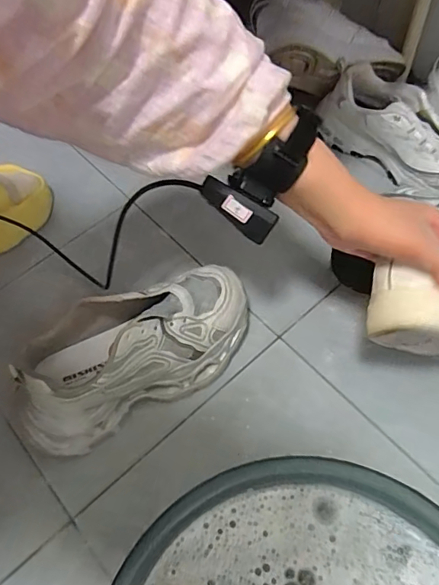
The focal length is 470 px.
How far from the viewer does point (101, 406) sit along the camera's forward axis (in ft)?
1.56

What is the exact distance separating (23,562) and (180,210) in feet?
1.50

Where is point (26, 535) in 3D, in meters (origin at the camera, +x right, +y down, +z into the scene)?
(-0.198, 0.249, 0.471)

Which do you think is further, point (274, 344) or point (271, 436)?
point (274, 344)

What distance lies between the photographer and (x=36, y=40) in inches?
10.77

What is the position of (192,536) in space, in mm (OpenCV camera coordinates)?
(-22, 196, 373)

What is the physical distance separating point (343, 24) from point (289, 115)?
1.363 ft

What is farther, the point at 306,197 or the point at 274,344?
the point at 274,344

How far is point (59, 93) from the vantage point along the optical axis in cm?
32.1

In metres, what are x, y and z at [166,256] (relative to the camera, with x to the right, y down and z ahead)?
(-0.074, -0.050, 0.653)

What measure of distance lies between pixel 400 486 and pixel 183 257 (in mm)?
392

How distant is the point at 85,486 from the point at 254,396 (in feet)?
0.67

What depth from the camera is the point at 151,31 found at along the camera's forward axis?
0.991 ft

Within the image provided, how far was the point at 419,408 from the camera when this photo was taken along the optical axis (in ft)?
1.71

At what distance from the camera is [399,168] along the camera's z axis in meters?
0.66

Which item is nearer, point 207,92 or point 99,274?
point 207,92

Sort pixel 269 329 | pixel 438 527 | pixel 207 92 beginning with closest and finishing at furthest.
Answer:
pixel 207 92 → pixel 438 527 → pixel 269 329

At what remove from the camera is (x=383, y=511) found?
1.247 feet

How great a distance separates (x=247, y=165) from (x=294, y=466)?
248 millimetres

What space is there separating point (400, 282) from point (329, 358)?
174mm

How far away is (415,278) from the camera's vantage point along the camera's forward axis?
1.315 feet

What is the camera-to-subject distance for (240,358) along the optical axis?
0.56m

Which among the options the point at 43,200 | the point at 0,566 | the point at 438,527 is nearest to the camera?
the point at 438,527
